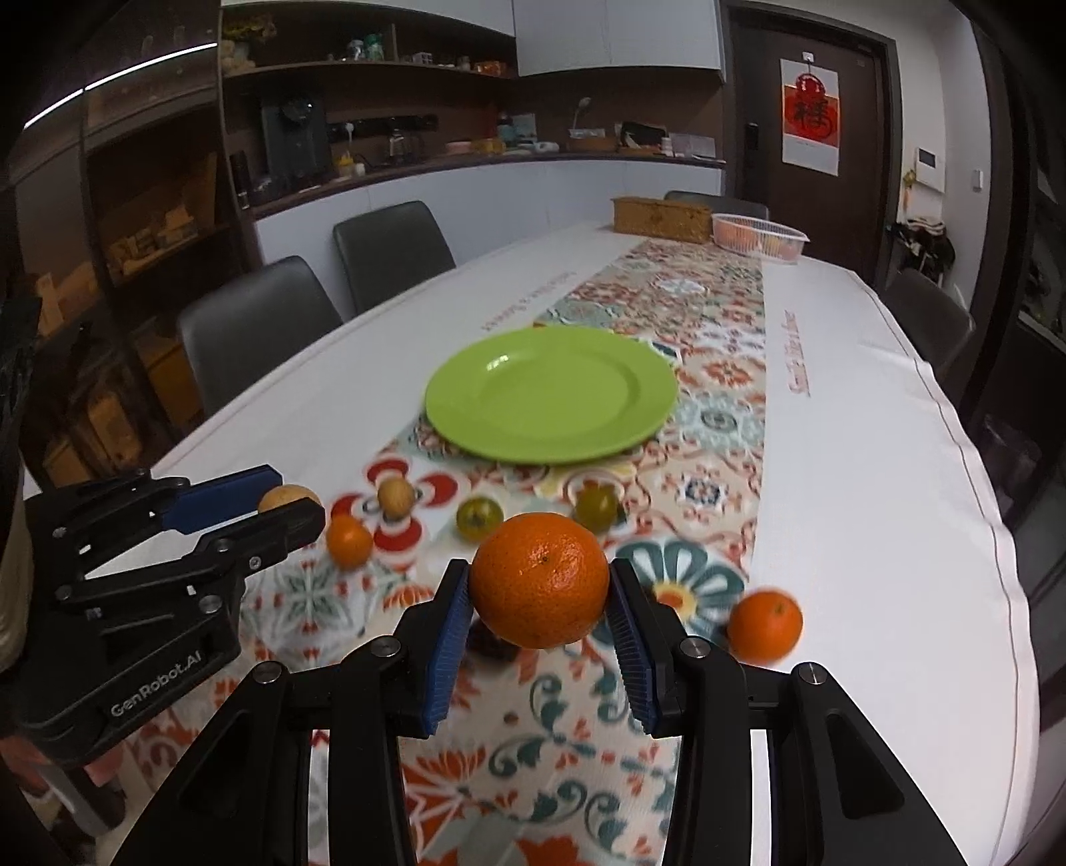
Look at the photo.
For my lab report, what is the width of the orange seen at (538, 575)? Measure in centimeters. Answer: Best guess: 3.9 centimeters.
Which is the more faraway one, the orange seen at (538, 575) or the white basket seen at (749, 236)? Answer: Looks like the white basket.
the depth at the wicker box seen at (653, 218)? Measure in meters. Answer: The wicker box seen at (653, 218) sits about 0.895 meters away.
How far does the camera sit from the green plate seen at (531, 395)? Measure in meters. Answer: Roughly 0.360 meters.
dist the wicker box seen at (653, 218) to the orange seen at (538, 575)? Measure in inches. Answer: 41.8 inches or so.
